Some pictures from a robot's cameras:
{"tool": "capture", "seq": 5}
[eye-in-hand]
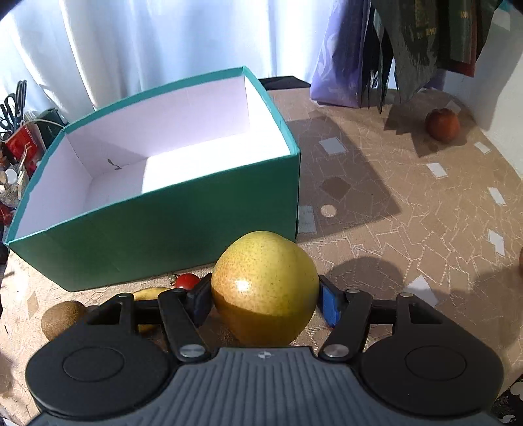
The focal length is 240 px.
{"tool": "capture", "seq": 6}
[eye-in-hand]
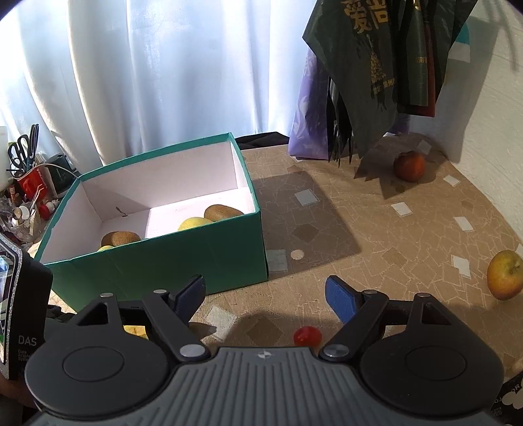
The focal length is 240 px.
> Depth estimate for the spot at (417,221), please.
About 344 millimeters.
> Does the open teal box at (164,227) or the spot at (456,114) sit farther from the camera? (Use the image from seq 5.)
The spot at (456,114).
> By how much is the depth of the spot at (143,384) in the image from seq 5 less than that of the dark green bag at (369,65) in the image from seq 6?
236 millimeters.
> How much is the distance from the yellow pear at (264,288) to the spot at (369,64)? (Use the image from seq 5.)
About 294 millimeters.
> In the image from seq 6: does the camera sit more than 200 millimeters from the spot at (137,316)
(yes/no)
No.
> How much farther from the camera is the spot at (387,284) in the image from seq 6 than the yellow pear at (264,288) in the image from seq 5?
169 millimeters.
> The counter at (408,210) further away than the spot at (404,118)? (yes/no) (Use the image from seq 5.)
No.
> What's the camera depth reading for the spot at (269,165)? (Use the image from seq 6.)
About 491 millimeters.
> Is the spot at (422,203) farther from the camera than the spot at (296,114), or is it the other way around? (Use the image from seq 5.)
The spot at (296,114).
